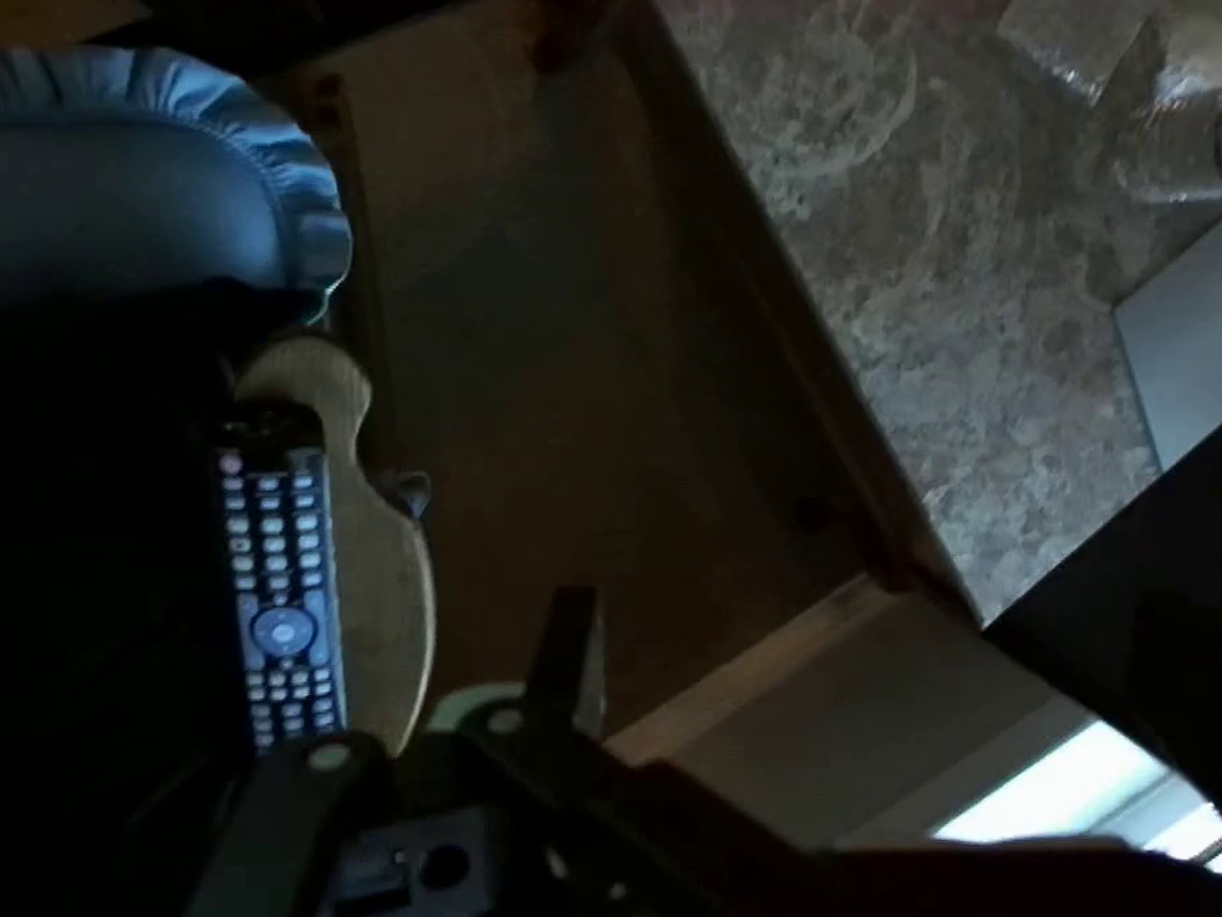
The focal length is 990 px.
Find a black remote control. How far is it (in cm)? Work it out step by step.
Location: (273, 478)
Edges: (232, 579), (334, 569)
Size in the image = √((334 − 232)² + (579 − 569)²) = 102 px
Actual size ≈ 4.4 cm
Distance = focal length × actual size ÷ size in the image = 990 × 4.4 ÷ 102 = 42.7 cm
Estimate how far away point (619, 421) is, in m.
1.194
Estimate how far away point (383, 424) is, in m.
1.132
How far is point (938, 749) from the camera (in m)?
0.937
